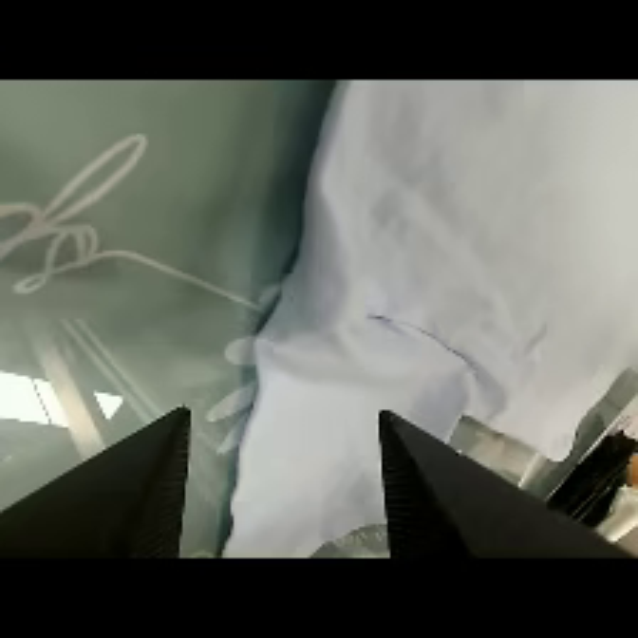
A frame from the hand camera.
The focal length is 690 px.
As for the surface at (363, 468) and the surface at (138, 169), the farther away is the surface at (363, 468).
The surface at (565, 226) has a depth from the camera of 36.0 centimetres.
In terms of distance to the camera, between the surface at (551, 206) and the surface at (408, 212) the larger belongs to the surface at (551, 206).
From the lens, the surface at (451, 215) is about 27.1 centimetres away.
